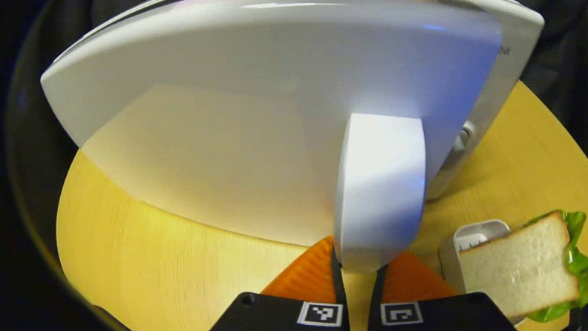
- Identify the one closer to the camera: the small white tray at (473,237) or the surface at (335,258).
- The surface at (335,258) is nearer.
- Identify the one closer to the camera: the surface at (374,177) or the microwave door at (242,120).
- The surface at (374,177) is nearer.
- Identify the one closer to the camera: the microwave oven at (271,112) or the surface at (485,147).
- The microwave oven at (271,112) is nearer.
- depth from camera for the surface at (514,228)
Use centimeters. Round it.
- The depth is 19 centimeters.
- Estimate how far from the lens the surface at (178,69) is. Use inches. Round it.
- It's about 3 inches away.
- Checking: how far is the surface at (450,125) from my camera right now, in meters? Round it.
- It's about 0.06 meters away.
